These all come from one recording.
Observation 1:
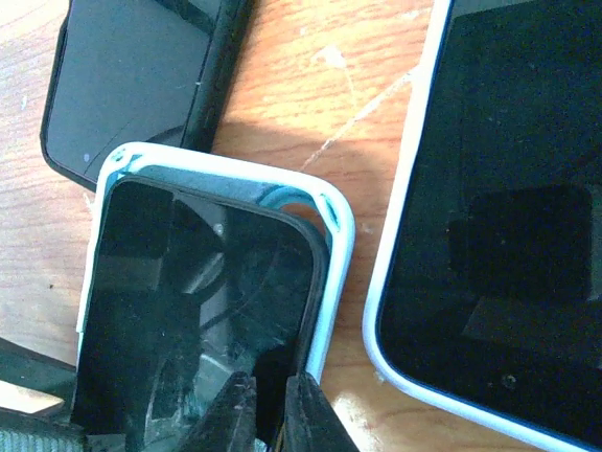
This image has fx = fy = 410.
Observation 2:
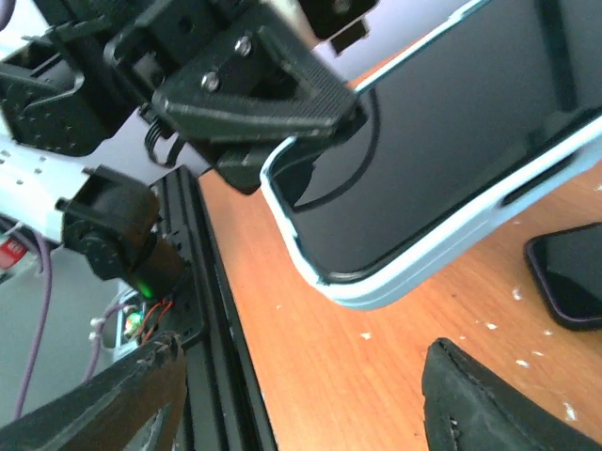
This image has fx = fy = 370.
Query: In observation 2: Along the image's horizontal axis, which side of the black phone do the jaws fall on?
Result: left
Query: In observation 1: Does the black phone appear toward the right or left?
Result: left
